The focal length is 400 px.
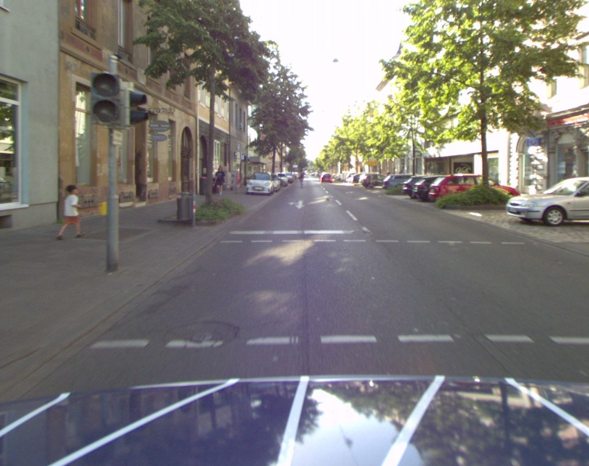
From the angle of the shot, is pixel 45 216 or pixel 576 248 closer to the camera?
pixel 576 248

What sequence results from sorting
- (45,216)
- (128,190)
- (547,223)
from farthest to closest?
1. (128,190)
2. (547,223)
3. (45,216)

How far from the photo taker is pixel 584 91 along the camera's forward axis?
56.3 ft

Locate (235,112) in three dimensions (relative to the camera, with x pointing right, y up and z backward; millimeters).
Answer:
(-5212, 10724, -34566)

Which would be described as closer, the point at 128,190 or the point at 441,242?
the point at 441,242

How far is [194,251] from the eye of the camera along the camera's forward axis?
341 inches

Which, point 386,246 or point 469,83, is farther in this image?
point 469,83

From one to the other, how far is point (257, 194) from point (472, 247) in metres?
20.3

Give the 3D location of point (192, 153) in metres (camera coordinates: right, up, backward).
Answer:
(-5.73, 4.55, -22.31)

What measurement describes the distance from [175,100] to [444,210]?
13.4 m

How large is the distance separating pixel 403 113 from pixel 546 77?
14.0 m

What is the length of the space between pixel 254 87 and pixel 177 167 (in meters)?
7.91

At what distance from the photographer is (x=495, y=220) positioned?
1378cm

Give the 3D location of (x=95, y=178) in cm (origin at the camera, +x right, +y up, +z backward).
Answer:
(-602, 170, -1212)

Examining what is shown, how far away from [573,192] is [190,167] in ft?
59.0

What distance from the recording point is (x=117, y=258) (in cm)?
765

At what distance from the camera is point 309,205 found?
1941 cm

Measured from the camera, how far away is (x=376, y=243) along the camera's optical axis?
9.58m

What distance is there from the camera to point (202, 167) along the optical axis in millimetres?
25264

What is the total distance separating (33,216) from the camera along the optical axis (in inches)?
370

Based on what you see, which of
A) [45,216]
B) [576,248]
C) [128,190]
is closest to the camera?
[576,248]

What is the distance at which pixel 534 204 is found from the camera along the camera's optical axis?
11382 mm

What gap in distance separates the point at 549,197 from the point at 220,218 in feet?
32.6
